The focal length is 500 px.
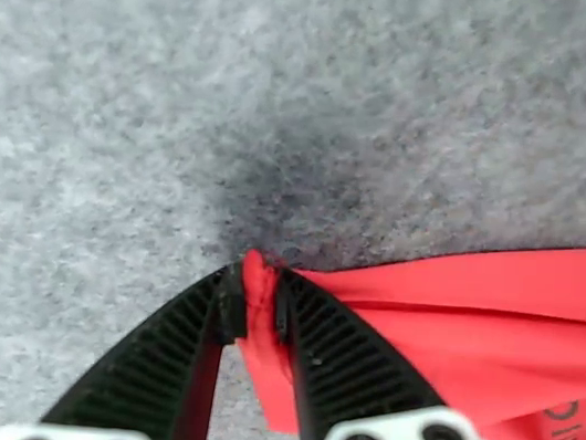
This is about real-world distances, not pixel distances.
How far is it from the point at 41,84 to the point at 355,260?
0.264 feet

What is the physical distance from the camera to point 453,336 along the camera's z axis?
13.7 cm

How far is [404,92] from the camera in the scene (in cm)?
10.2

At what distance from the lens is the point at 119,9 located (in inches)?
3.35

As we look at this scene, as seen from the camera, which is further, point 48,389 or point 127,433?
point 48,389

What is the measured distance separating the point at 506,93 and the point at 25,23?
0.306ft

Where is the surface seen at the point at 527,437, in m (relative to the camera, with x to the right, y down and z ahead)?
(0.071, 0.066, 0.159)

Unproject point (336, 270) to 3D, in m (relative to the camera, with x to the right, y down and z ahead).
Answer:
(0.011, 0.013, 0.129)

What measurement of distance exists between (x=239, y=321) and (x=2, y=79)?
6.9 centimetres

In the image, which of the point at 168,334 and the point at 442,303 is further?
the point at 442,303

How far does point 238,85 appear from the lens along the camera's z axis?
0.314 feet

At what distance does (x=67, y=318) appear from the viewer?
0.13 meters

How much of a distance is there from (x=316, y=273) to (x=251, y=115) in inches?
1.82

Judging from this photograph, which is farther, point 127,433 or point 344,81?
point 344,81

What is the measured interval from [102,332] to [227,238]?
0.05 metres

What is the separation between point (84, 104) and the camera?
9.4 centimetres

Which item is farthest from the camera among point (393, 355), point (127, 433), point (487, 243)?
point (487, 243)

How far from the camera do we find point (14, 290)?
12.1cm

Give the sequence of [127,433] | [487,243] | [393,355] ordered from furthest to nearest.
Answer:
[487,243] → [393,355] → [127,433]

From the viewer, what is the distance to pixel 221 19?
0.290 feet

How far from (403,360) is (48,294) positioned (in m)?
0.09

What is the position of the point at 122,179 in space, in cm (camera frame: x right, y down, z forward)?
(-3.6, -0.9, 10.5)

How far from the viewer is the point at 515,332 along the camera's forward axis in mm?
138
